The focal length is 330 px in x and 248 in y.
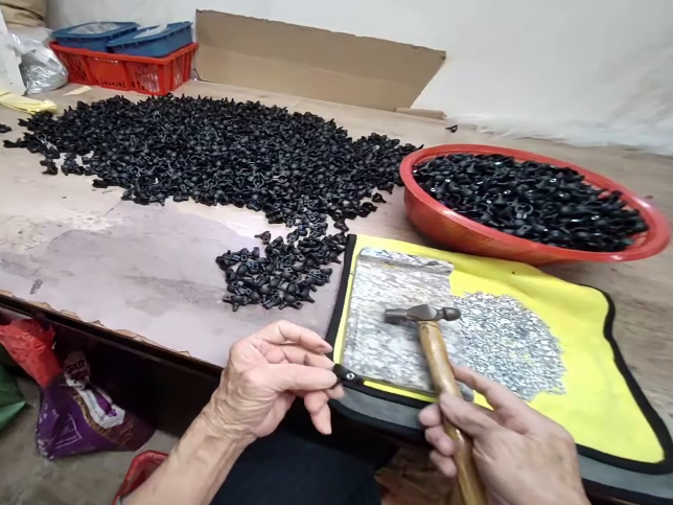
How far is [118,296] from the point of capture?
0.317 meters

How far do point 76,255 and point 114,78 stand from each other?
727 millimetres

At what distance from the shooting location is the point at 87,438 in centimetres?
58.9

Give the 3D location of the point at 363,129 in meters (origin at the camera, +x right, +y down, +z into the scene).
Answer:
(0.052, -0.368, 0.827)

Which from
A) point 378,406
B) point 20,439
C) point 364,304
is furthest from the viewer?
point 20,439

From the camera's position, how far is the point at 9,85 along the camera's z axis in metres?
0.568

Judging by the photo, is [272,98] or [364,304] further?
[272,98]

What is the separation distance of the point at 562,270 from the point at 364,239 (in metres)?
0.284

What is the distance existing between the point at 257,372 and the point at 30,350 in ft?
1.416

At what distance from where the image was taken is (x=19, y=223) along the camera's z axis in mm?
343

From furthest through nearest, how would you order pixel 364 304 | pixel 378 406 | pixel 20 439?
pixel 20 439, pixel 364 304, pixel 378 406

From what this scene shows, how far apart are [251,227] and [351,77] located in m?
0.706

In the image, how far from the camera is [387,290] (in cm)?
43.5

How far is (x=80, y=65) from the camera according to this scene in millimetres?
670

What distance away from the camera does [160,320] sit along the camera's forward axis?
31.6 centimetres

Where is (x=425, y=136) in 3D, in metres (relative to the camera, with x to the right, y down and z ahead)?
(0.185, -0.352, 0.883)

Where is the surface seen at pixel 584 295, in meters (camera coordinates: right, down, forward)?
(0.269, 0.067, 0.515)

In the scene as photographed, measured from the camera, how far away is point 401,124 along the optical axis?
914mm

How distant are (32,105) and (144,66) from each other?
0.290 m

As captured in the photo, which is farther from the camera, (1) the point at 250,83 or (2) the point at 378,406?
(1) the point at 250,83

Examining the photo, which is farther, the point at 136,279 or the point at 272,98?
the point at 272,98

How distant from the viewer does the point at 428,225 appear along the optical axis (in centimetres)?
51.9

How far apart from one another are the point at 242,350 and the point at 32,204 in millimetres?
434
